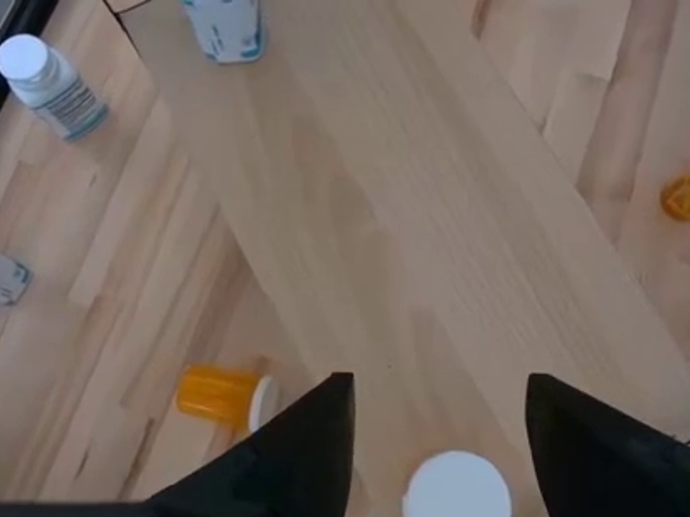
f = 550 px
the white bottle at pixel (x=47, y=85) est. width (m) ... 0.05
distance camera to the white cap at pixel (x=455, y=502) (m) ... 0.23
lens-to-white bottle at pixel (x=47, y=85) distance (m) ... 0.43
